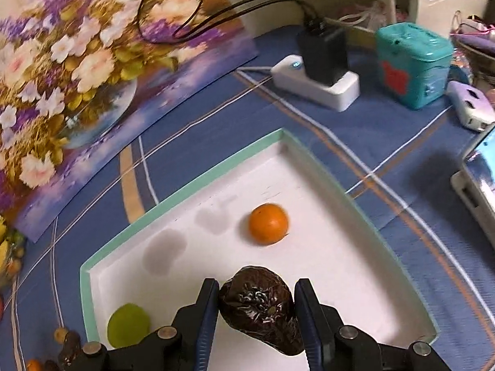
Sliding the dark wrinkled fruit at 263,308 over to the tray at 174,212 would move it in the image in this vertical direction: up.
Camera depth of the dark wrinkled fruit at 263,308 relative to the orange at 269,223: closer.
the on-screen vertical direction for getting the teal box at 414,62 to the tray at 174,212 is down
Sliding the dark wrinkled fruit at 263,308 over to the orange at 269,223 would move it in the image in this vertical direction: up.
